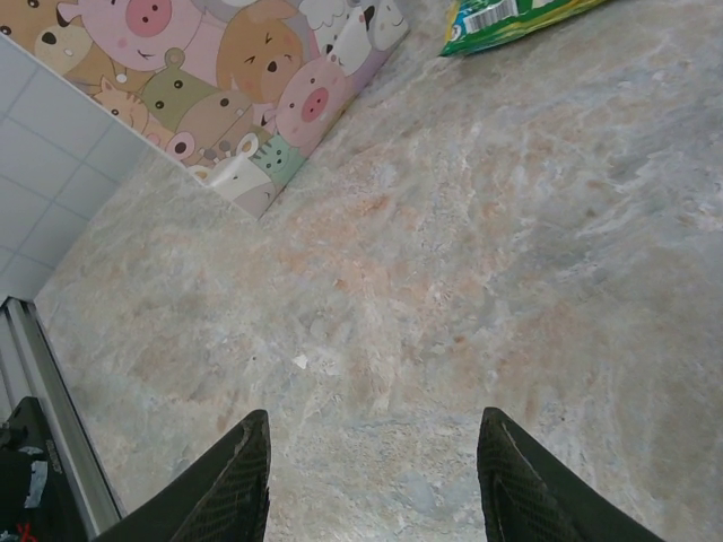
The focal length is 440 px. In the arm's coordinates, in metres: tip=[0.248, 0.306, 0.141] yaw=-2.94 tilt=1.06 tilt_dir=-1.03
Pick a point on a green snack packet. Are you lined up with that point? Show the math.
Green snack packet: at (480, 25)
Where the gripper would land if lowered straight down: (526, 477)
Error right in the picture ≈ 0.023 m (as if seen from straight overhead; perspective puts the point's pixel left of the landing spot)
Error up in the picture ≈ 0.273 m
Picture right, in the arm's axes = (cos(yaw), sin(yaw)) = (cos(-2.94), sin(-2.94)) = (-0.980, -0.200)
Picture up, in the arm's axes = (-sin(yaw), cos(yaw)) = (0.200, -0.980)
Move = error right × picture right + error up × picture up = 0.023 × (-0.980, -0.200) + 0.273 × (0.200, -0.980) = (0.032, -0.272) m
Goal = tip + move = (0.248, 0.306) + (0.032, -0.272) = (0.280, 0.034) m
Length of the move = √(0.032² + (-0.272)²) = 0.274 m
Lined up (within 0.02 m)? 0.274 ≥ 0.02, so no
